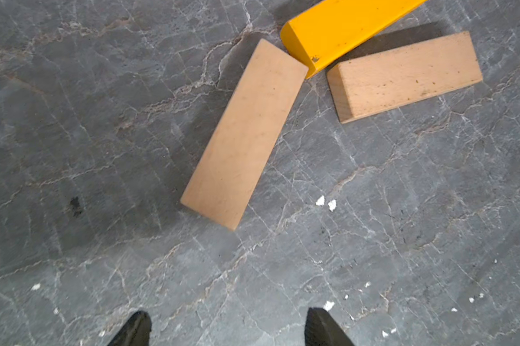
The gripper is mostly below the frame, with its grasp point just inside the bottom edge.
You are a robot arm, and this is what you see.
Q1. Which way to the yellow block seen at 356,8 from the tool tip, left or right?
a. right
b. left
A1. a

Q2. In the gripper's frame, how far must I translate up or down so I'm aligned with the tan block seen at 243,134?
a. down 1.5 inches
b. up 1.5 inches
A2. b

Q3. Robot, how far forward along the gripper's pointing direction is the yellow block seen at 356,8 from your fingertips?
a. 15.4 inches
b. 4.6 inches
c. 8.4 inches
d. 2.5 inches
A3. b

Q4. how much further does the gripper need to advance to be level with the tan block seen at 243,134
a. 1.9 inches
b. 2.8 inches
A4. b

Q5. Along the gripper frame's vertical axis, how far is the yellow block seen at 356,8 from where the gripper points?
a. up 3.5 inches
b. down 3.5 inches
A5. a

